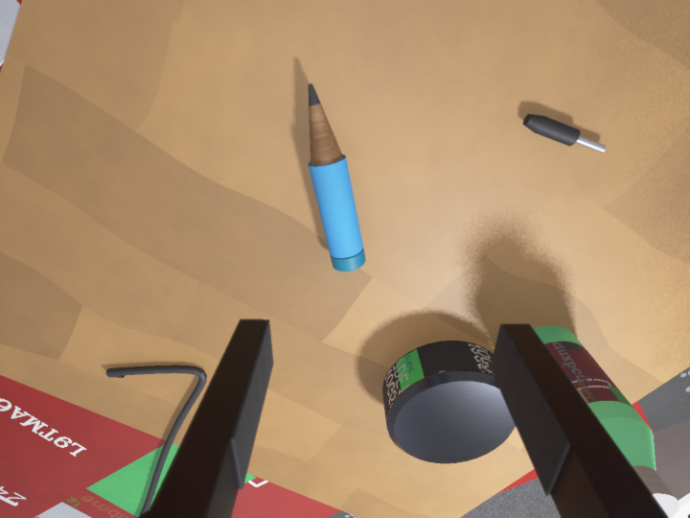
Of the plug at (560,132) and the can at (446,403), which sits deeper in the scene?
(1) the plug
(2) the can
2

What's the straight distance from the plug at (560,132) over to the can at (446,403)?
(1) 0.161 m
(2) 0.095 m
(3) 0.274 m
1

Looking at this photo, what's the depth of the marker at (333,191)?
(1) 0.190 m
(2) 0.324 m
1

Checking: how far is pixel (592,188) from my camera right now?
(1) 0.101 m
(2) 0.212 m
(3) 0.048 m
2

Which one is deeper in the image, pixel (402,265) or pixel (113,115)?
(1) pixel (113,115)
(2) pixel (402,265)
2

